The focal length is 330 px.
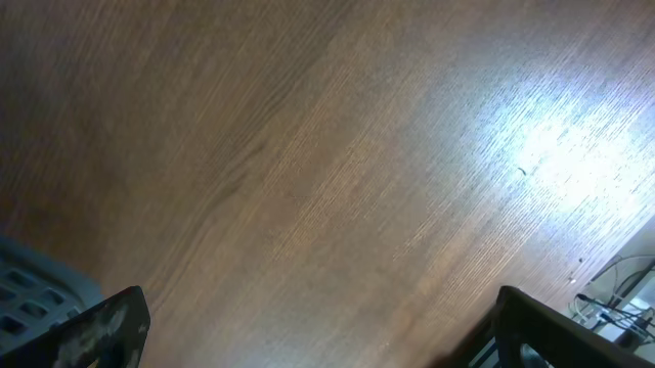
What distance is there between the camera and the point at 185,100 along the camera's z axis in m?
0.318

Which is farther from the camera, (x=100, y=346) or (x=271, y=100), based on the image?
(x=271, y=100)

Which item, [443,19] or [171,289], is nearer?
[443,19]

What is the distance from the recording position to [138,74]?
1.025ft

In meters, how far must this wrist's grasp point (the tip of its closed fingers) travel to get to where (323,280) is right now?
0.279

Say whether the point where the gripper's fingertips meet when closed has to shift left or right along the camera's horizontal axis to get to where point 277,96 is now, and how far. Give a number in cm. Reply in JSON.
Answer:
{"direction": "left", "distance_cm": 4.4}

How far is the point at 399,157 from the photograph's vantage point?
0.332 meters

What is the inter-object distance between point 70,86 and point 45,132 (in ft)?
0.179

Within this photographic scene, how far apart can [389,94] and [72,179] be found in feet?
1.086

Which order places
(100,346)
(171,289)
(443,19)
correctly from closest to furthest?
(100,346) → (443,19) → (171,289)

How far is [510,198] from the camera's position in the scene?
34.2 cm

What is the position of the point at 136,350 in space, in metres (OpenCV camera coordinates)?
(-0.049, 0.044, 0.086)

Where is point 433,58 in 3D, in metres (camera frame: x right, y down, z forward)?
(0.102, -0.116, 0.310)

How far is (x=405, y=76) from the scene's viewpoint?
12.35 inches

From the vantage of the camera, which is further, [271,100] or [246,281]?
[246,281]

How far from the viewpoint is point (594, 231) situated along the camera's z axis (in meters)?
0.351

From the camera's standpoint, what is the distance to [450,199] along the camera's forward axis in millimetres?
342

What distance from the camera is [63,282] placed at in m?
0.358

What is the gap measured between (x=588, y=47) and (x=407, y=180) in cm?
20.7

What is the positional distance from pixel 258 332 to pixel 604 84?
0.440 m

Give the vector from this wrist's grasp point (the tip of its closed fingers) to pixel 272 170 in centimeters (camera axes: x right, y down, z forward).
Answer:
(-5.2, -4.7, 24.0)

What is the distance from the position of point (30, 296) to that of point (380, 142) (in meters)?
0.392

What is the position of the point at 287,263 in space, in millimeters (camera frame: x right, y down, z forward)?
(-40, 87, 359)

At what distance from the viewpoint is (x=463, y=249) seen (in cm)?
35.6

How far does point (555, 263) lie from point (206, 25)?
43.3 centimetres

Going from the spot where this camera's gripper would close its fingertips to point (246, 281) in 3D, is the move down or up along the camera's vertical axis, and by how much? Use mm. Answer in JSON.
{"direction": "down", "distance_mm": 74}

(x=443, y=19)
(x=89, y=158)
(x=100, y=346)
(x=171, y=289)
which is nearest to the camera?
(x=100, y=346)
